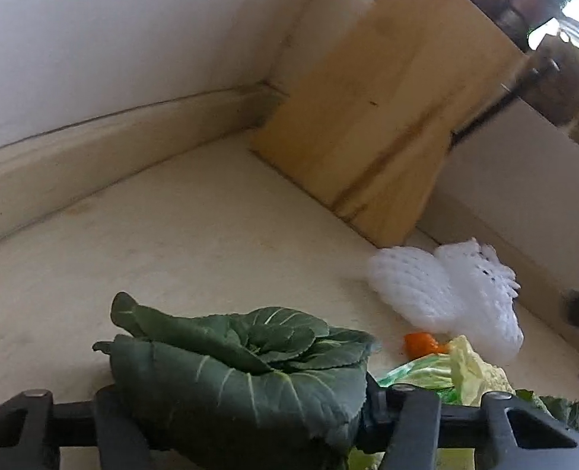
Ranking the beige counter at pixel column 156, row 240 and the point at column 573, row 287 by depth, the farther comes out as the point at column 573, row 287.
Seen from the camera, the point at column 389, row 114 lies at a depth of 320 millimeters.
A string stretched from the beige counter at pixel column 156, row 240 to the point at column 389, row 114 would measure 195 millimeters.
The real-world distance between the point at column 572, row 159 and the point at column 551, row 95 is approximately 68 millimeters.
